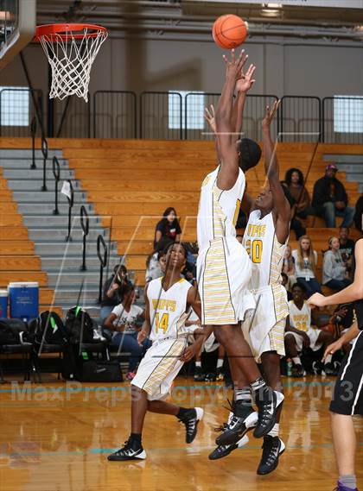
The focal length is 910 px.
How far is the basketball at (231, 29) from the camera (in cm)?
681.8
